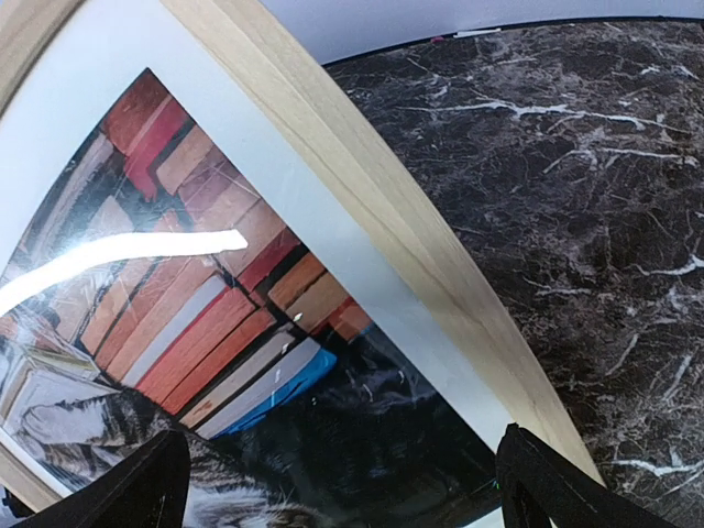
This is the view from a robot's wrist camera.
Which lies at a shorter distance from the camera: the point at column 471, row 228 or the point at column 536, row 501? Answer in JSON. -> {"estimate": "point at column 536, row 501"}
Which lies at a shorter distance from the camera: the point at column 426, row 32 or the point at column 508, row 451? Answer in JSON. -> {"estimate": "point at column 508, row 451"}
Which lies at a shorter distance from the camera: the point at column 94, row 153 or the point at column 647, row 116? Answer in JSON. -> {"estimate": "point at column 94, row 153"}
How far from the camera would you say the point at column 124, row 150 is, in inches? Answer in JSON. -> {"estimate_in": 4.1}
